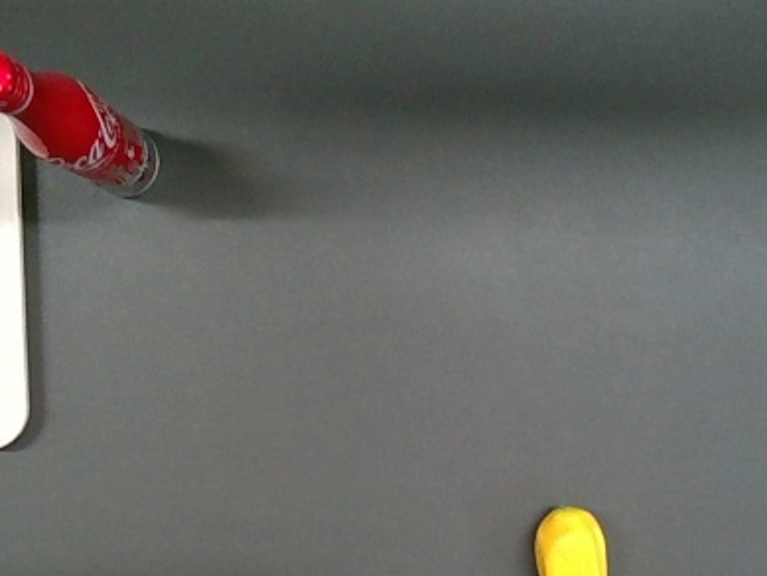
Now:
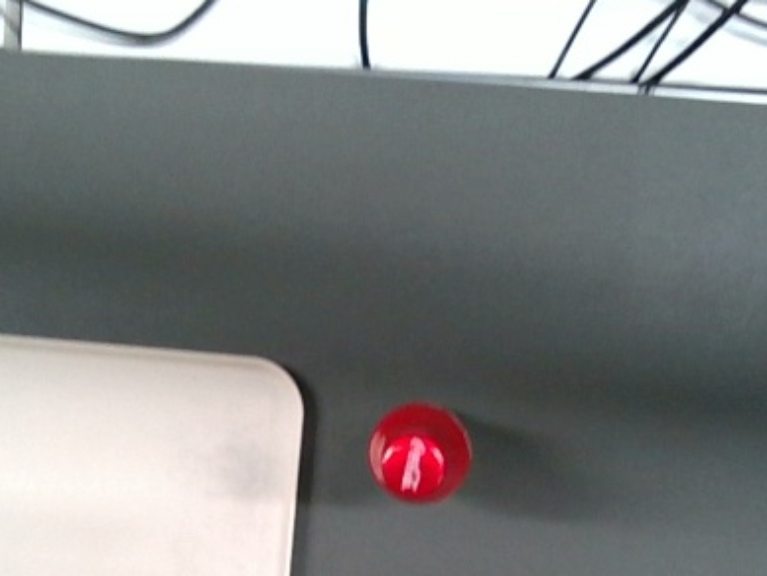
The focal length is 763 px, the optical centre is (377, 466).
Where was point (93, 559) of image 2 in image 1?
out of view
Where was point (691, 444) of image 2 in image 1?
[350, 142]
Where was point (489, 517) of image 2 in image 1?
[187, 221]
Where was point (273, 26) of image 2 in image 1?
out of view
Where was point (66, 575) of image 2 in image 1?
out of view
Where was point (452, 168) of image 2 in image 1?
out of view
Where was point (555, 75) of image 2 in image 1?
out of view
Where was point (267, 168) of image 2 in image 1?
out of view
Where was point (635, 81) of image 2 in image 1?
out of view
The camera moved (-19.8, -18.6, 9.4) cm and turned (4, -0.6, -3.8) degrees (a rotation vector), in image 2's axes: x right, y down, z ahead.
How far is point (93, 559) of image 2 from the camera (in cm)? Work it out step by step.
Same point in image 1: out of view, so can't triangulate
Depth ≈ 50.5 cm
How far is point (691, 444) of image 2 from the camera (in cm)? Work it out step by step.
Same point in image 1: (350, 142)
Lens distortion: small
Corrected for the turn = (350, 142) rotated by (-4, 0.6, 3.8) degrees = (378, 202)
Disparity in x = 378 - 691 = -313 px
Pixels from centre = 378 - 377 = 1 px
Depth = (focal length × move right - pixels from centre × move ahead) / disparity = (763 × (-19.8) - 1 × 9.4) / (-313) = (-15107.4 - 9.4) / (-313) = -15116.8 / (-313) = 48.3 cm
